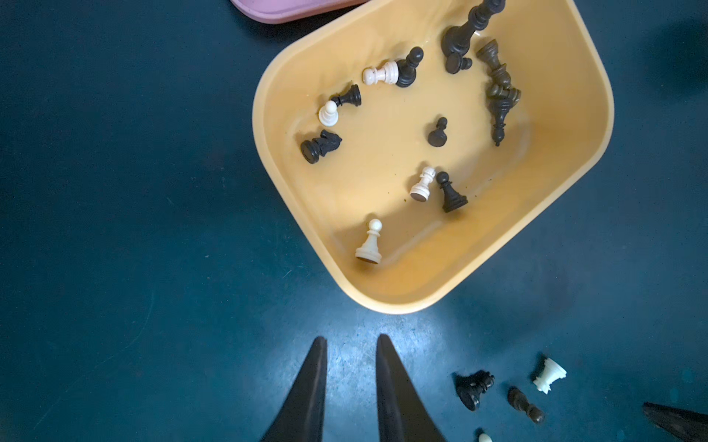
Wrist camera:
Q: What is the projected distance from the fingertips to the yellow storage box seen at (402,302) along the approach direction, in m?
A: 0.046 meters more.
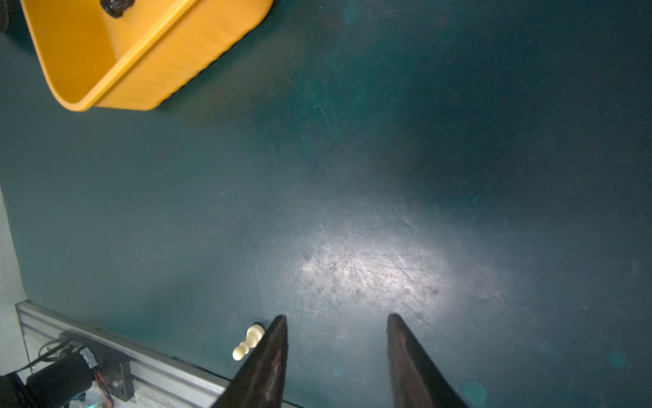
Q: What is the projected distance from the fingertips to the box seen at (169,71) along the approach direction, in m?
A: 0.166 meters more.
